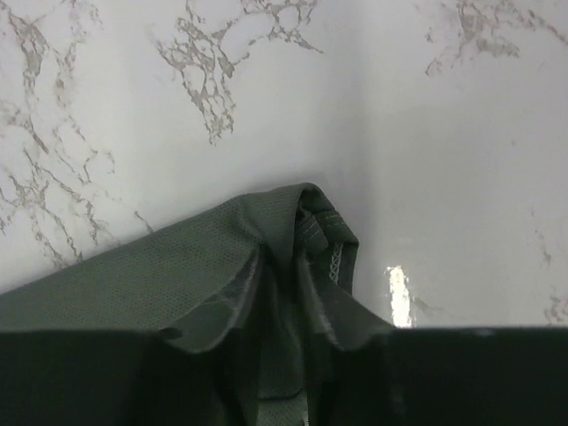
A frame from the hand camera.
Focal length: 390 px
<question>For this image, determine the depth of point column 268, row 417. Round it.</question>
<answer>Maybe 6 inches.</answer>
<question>Quick sanity check: point column 309, row 260 more than 10 inches out from the camera? (Y/N)</question>
<answer>N</answer>
<question>Point column 32, row 39 and point column 3, row 138: distance? Round it.</question>
<answer>Just about 2 inches.</answer>
<question>From this vantage point, how far off is point column 3, row 138? Round it.</question>
<answer>7 inches from the camera.</answer>
